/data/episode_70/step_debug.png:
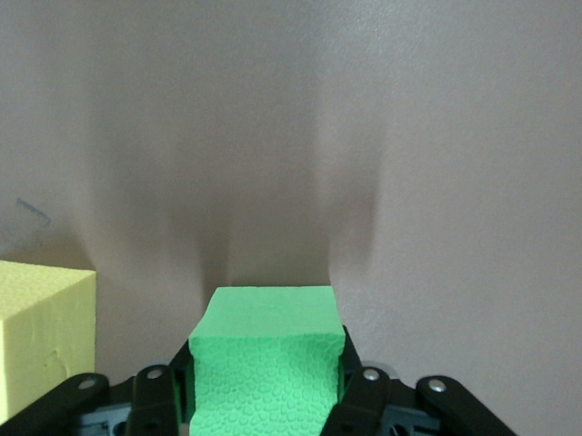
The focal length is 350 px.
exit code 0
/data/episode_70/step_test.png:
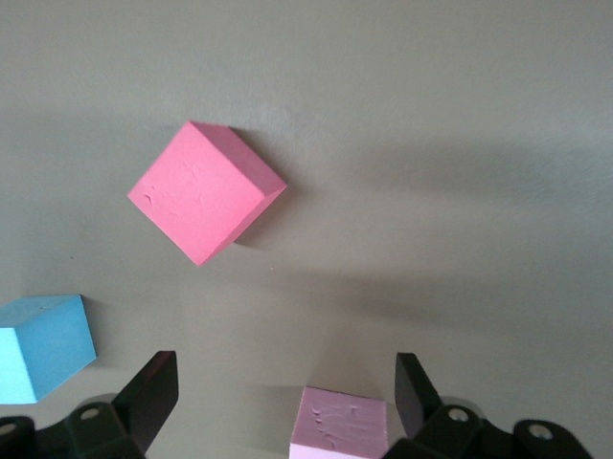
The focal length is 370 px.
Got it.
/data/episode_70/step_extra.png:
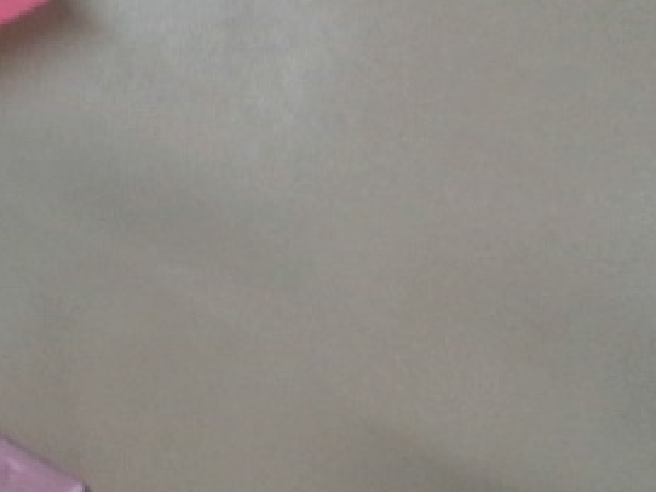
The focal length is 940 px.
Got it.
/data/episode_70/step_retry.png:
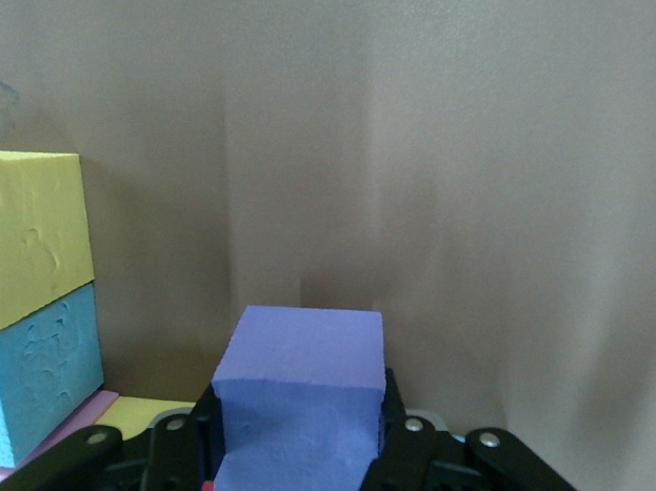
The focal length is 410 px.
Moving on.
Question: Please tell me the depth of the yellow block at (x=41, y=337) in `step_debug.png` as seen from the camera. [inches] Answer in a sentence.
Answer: The yellow block at (x=41, y=337) in `step_debug.png` lies at roughly 6.0 inches from the camera.

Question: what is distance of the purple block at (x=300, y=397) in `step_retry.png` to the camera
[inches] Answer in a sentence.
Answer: The range from the camera to the purple block at (x=300, y=397) in `step_retry.png` is 5.1 inches.

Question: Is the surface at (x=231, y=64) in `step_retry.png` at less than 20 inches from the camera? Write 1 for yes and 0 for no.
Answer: 1

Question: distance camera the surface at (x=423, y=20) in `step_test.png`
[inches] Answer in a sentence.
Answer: Measured from the camera, the surface at (x=423, y=20) in `step_test.png` is 8.8 inches away.

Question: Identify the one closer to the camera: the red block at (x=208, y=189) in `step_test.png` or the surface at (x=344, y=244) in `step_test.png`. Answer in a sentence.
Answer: For the red block at (x=208, y=189) in `step_test.png` versus the surface at (x=344, y=244) in `step_test.png`, closer to the camera is the red block at (x=208, y=189) in `step_test.png`.

